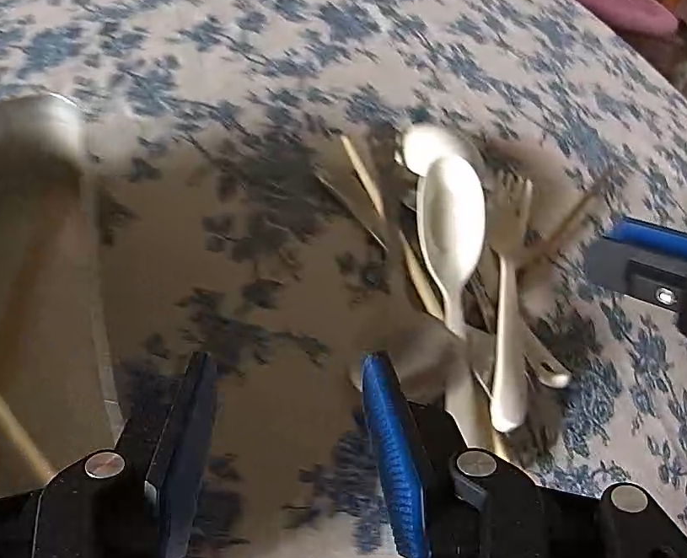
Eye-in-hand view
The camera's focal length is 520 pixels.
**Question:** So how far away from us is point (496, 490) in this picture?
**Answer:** Approx. 7.5 centimeters

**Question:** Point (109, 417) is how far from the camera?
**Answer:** Approx. 17.4 centimeters

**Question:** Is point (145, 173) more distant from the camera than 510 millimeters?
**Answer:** No

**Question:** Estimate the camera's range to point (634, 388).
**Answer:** Approx. 22.8 centimeters

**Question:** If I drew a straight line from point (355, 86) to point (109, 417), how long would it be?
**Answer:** Approx. 25.2 centimeters

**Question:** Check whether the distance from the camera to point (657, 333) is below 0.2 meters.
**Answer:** No

